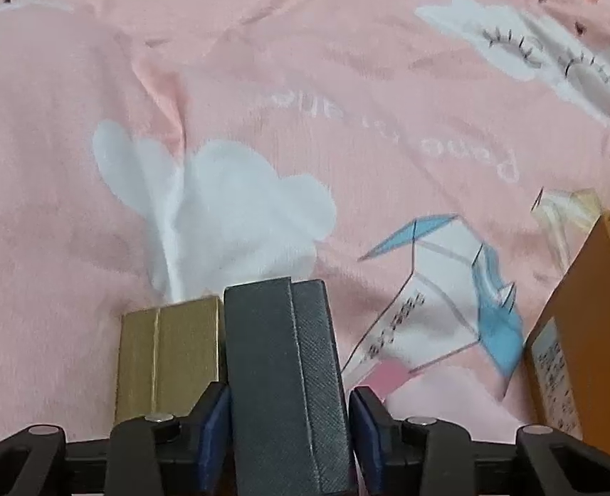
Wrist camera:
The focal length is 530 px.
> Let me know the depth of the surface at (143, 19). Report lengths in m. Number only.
0.423
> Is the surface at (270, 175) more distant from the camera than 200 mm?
yes
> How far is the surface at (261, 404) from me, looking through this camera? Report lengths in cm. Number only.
14.5
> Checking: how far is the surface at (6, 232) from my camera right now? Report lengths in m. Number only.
0.173
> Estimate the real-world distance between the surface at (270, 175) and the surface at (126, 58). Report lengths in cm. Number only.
14.8
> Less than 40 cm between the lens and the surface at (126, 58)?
yes
